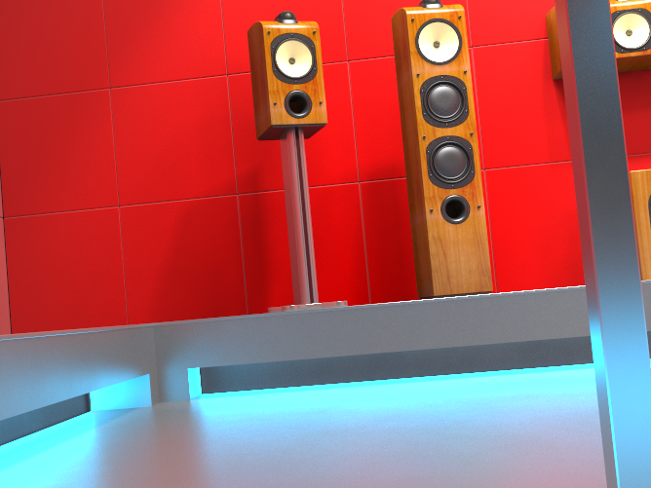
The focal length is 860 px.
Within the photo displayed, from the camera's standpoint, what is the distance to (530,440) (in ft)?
4.79

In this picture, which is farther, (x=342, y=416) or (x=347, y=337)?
(x=347, y=337)

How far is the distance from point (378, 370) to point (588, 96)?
242 cm

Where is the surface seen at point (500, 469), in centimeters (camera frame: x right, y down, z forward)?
(25, 32, 124)

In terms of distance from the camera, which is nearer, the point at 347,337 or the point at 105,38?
the point at 347,337

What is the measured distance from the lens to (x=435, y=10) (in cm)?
300

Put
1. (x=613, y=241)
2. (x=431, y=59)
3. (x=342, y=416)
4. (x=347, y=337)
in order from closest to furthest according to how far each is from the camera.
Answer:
(x=613, y=241) < (x=342, y=416) < (x=347, y=337) < (x=431, y=59)

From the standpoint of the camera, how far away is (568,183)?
11.4 feet

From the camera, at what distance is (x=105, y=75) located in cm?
360

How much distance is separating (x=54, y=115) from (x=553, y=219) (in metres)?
2.09

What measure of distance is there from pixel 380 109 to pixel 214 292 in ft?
3.30

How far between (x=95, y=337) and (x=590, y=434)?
1.20 meters

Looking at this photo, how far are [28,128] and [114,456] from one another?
2.31 metres

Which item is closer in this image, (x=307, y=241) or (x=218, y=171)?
(x=307, y=241)

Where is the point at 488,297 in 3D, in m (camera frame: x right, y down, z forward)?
(0.50, 0.17, 2.68)

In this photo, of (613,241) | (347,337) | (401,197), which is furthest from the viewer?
(401,197)

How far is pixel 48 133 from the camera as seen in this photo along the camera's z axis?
3.59m

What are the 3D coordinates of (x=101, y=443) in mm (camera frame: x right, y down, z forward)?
(-486, 434, 1845)

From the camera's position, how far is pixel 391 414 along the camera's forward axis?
195cm

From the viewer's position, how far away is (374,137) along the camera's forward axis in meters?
3.53

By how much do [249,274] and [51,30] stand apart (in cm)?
134

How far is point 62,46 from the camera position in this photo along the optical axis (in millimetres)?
3615

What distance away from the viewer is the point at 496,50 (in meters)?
3.54
